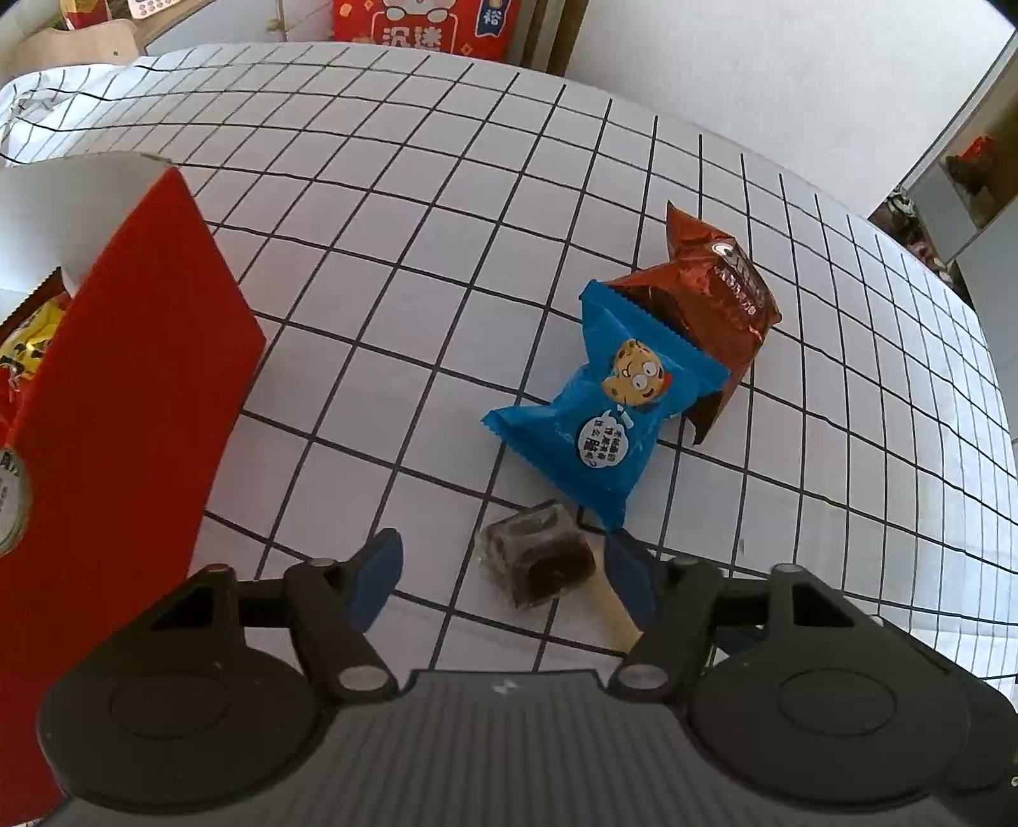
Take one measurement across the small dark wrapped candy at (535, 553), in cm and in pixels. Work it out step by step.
Real size: about 3.2 cm
Opposite edges: (520, 512), (553, 597)
Size in pixels = sqrt((553 - 520)^2 + (597 - 512)^2) = 91 px
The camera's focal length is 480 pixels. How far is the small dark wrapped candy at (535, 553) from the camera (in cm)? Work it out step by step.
Depth = focal length * real size / size in pixels = 480 * 3.2 / 91 = 16.9 cm
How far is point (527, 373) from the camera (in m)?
0.21
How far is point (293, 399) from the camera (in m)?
0.19
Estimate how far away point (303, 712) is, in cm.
5.0
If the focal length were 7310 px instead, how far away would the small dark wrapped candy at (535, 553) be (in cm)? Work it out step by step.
Depth = focal length * real size / size in pixels = 7310 * 3.2 / 91 = 257.1 cm
